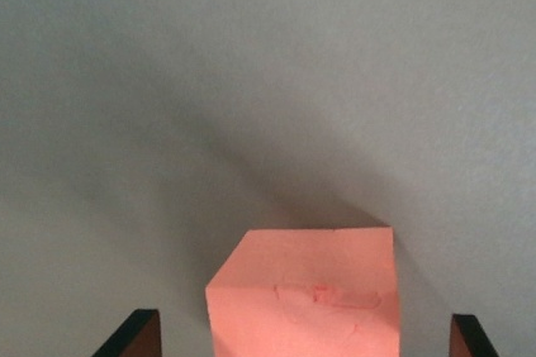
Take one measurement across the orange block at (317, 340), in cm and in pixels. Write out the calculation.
Real span ≈ 5.6 cm
Edge pixels: (213, 343), (398, 338)
Span in pixels = √((398 − 213)² + (343 − 338)²) = 185 px
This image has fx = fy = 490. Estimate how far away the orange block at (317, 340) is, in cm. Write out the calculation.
Depth = focal length × real span ÷ span in pixels = 490 × 5.6 ÷ 185 = 14.8 cm
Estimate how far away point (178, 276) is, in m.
0.212
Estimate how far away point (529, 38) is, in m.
0.185
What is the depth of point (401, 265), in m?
0.204
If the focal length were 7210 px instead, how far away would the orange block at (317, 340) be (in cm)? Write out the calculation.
Depth = focal length × real span ÷ span in pixels = 7210 × 5.6 ÷ 185 = 218.2 cm
